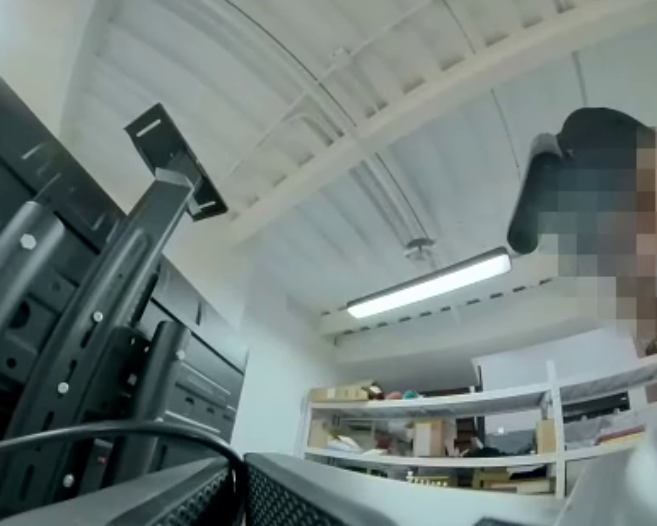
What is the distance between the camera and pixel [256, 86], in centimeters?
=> ~137.3 centimeters
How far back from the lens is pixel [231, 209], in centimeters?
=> ~207.5 centimeters
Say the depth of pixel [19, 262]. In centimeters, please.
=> ~11.4 centimeters
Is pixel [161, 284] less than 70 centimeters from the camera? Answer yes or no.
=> yes
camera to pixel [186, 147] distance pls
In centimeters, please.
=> ~44.1 centimeters
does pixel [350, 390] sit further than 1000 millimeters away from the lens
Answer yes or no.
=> yes
